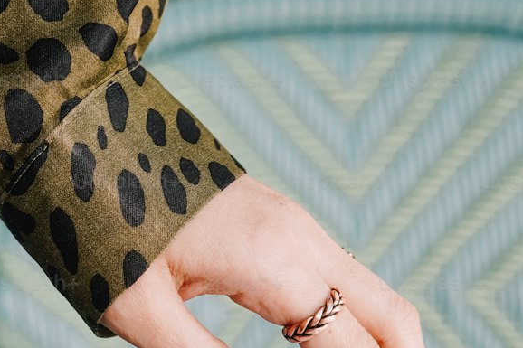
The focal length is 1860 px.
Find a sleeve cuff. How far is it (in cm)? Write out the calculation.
Location: (114, 190)
Edge pixels: (49, 277), (179, 103)
Span in the image = √((179 − 49)² + (277 − 103)²) = 217 px
Actual span ≈ 8.6 cm
Distance = focal length × actual span / span in the image = 1860 × 8.6 / 217 = 73.7 cm
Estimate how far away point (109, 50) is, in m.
0.740
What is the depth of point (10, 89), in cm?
72.9
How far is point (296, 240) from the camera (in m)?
0.736
